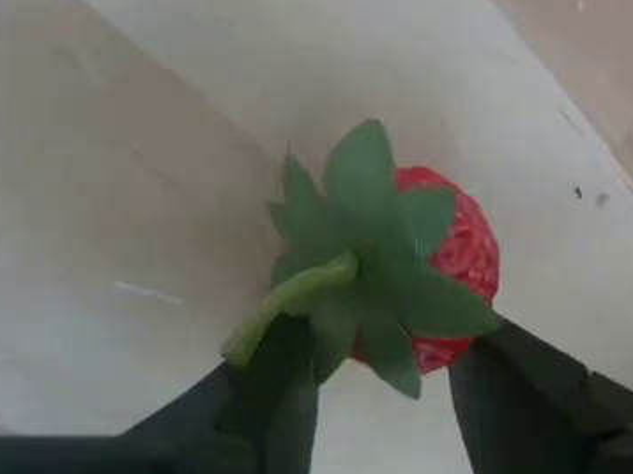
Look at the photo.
Is it accurate to tell a viewer of this photo that the red strawberry at 465,259 sits on the left side of the green stem at 329,276? Answer: no
To set a cup at the far left of the pair in the image, next to which object should it go, the green stem at 329,276 or the red strawberry at 465,259? Answer: the green stem
